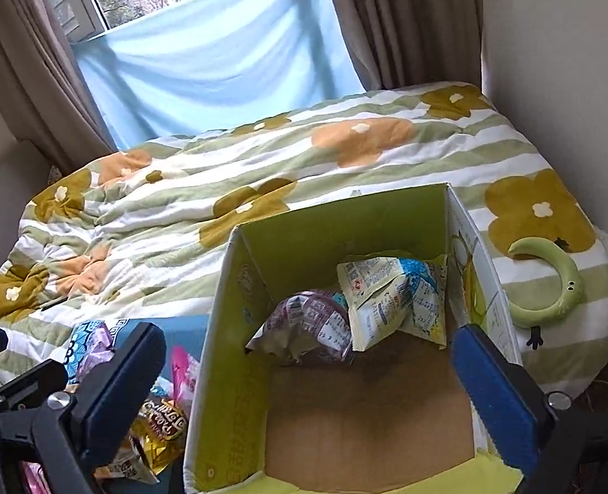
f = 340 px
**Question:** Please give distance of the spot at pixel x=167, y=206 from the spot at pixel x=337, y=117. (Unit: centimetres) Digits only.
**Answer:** 57.8

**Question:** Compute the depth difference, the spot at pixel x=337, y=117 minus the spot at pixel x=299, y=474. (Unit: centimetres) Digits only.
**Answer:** 72.4

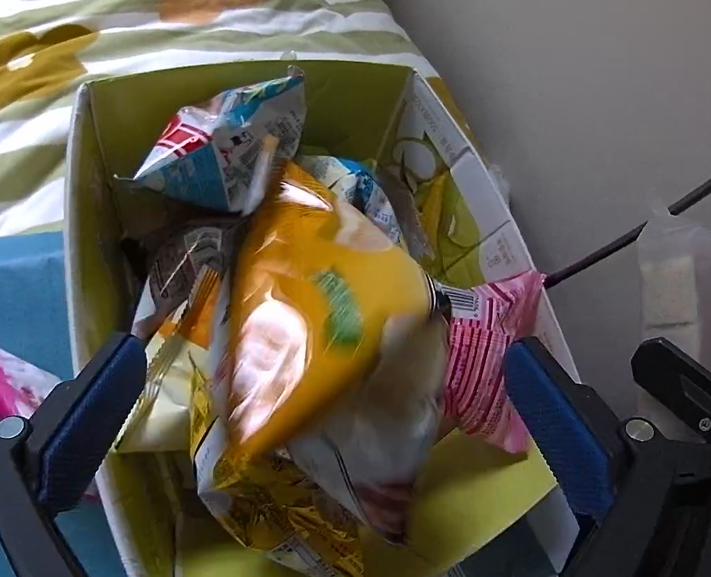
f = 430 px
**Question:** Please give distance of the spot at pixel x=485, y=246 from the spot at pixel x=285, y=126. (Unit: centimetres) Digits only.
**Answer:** 15.3

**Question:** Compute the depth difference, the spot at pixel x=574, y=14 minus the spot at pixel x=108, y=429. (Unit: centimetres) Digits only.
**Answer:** 47.2

